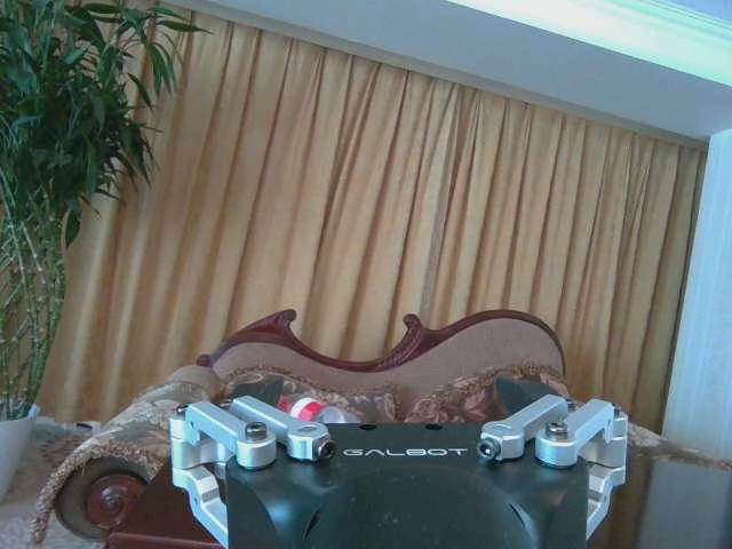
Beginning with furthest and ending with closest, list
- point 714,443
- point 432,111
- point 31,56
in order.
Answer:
point 432,111
point 714,443
point 31,56

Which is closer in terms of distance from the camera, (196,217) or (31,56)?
(31,56)

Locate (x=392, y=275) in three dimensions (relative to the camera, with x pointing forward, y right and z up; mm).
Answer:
(2573, 146, 28)

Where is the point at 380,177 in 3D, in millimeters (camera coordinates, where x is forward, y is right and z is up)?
(2581, 75, 584)

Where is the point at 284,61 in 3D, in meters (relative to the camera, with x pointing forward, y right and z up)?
(2.499, -0.461, 1.218)

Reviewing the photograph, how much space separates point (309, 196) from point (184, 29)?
0.966 meters

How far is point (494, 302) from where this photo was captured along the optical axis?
265.6cm

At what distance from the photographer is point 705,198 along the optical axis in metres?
2.450

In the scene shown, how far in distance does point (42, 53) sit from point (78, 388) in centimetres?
157.0

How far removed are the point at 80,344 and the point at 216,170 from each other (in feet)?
3.733

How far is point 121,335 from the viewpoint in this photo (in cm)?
230.4

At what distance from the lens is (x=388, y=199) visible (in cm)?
261.3

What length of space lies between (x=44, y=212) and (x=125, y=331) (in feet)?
2.656

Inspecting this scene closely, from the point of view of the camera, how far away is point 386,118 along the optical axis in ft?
8.533

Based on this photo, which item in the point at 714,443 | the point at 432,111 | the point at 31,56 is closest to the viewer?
the point at 31,56

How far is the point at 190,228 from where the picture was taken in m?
2.417

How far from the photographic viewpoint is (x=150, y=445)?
1030 millimetres

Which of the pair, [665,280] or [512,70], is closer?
[512,70]

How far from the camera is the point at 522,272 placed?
9.070 feet

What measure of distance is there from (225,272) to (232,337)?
0.602 m

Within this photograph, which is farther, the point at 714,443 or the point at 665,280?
the point at 665,280

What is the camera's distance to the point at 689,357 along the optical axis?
236.1 cm

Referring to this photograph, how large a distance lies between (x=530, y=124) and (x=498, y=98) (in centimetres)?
25.6
